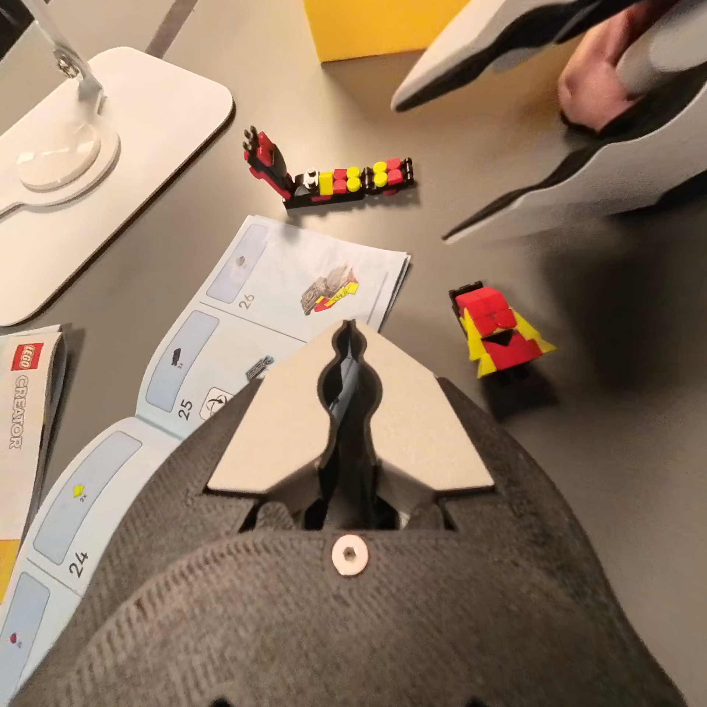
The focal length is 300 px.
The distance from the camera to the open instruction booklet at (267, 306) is 16.6 centimetres.
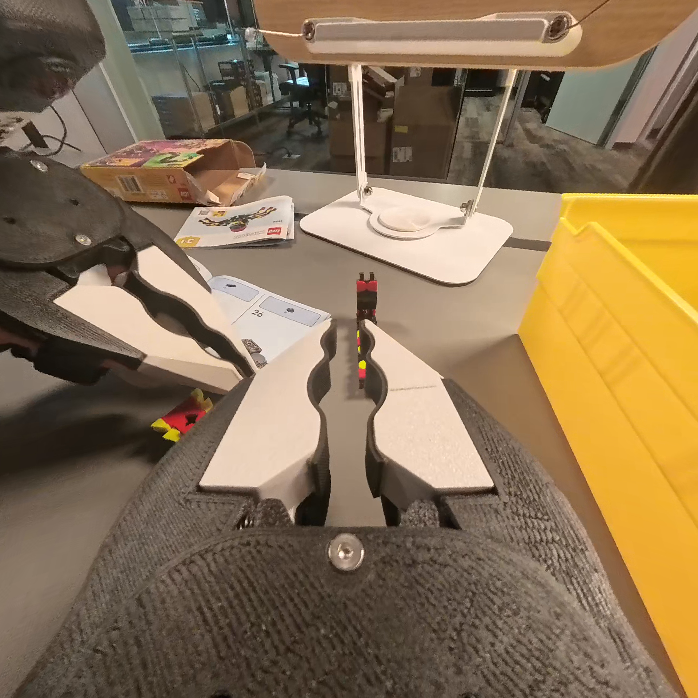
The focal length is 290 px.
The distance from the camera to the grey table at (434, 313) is 25.7 centimetres.
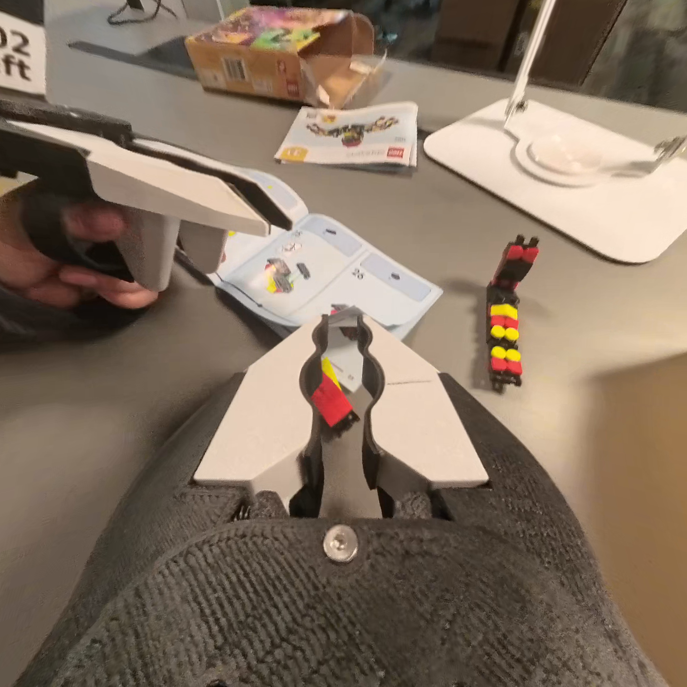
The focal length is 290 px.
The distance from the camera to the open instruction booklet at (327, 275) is 21.3 centimetres.
